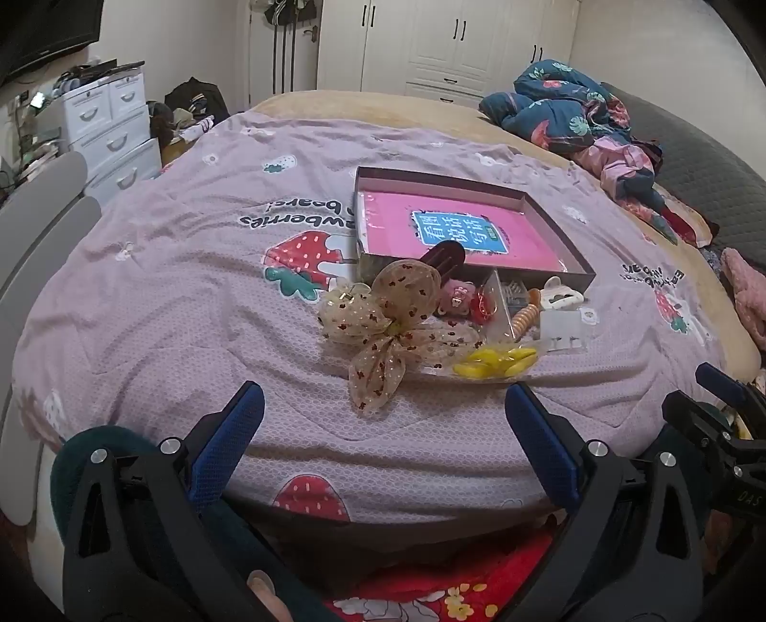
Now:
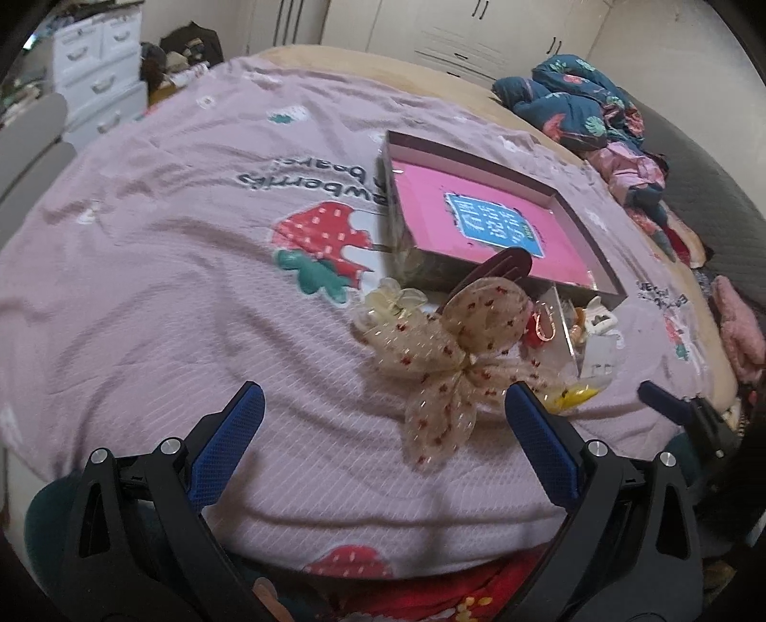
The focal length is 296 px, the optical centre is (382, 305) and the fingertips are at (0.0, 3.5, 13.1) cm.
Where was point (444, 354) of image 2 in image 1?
[371, 320]
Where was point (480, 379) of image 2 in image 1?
[405, 340]
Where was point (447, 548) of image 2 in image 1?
[393, 490]
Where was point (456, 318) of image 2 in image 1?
[381, 294]
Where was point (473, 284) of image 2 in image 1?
[389, 269]
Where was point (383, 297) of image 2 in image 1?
[339, 291]
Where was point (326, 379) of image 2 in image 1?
[294, 348]
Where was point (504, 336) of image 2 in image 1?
[421, 304]
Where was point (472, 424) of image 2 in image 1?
[401, 376]
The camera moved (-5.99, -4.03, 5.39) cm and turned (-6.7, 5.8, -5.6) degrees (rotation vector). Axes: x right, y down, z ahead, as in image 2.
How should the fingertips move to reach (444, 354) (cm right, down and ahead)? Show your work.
Same point in image 1: (371, 320)
Lens distortion: small
Corrected for the turn = (371, 320) rotated by (6.7, -5.8, 5.6) degrees = (341, 283)
Disparity in x = 341 − 444 = -103 px
Pixels from centre = 341 − 382 = -41 px
Depth = (focal length × move right − pixels from centre × move ahead) / disparity = (296 × (-5.99) − (-41) × 5.39) / (-103) = (-1773.04 − (-220.99)) / (-103) = -1552.05 / (-103) = 15.1 cm
Right of the camera = (x − centre x) × depth / focal length = (444 − 382) × 15.1 / 296 = 3.2 cm
Down from the camera = (y − centre y) × depth / focal length = (354 − 305) × 15.1 / 296 = 2.5 cm
From the fingertips = (right, down, depth) − fingertips = (3.2, 2.5, 15.1) − (0.0, 3.5, 13.1) = (3.2, -1.0, 2.0) cm
Would closing now pinch that exact spot? no
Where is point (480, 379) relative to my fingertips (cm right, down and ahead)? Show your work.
Same point in image 1: (405, 340)
Lens distortion: small
Corrected for the turn = (405, 340) rotated by (6.7, -5.8, 5.6) degrees = (373, 306)
Disparity in x = 373 − 480 = -107 px
Pixels from centre = 373 − 382 = -9 px
Depth = (focal length × move right − pixels from centre × move ahead) / disparity = (296 × (-5.99) − (-9) × 5.39) / (-107) = (-1773.04 − (-48.51)) / (-107) = -1724.53 / (-107) = 16.1 cm
Right of the camera ≈ 5.7 cm
Down from the camera ≈ 4.3 cm
From the fingertips = (right, down, depth) − fingertips = (5.7, 4.3, 16.1) − (0.0, 3.5, 13.1) = (5.7, 0.8, 3.0) cm
Would closing now pinch that exact spot? no
